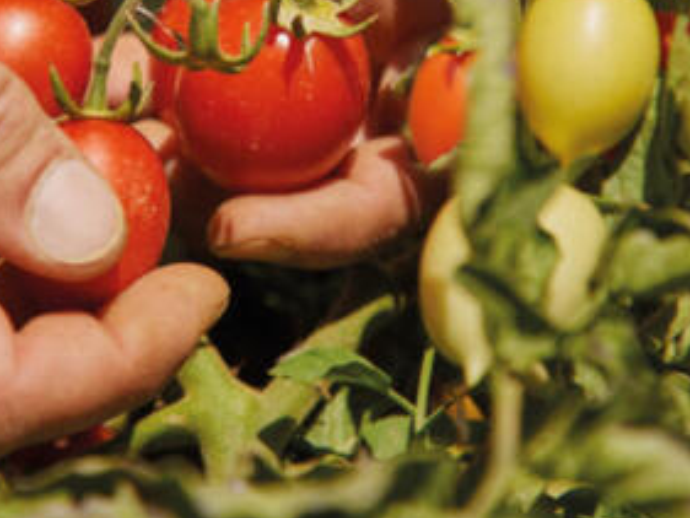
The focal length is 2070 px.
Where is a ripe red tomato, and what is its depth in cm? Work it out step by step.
Position in the image: (271, 104)
Opposite edges: (182, 148), (369, 60)
Size in pixels = sqrt((369 - 182)^2 + (148 - 60)^2) = 207 px
Actual size: about 4.6 cm
Depth = focal length * actual size / size in pixels = 2070 * 4.6 / 207 = 46.0 cm
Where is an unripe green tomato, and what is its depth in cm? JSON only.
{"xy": [585, 62], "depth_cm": 38.3}
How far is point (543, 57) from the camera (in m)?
0.389
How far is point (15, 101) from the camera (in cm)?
42.2
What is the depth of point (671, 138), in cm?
39.6
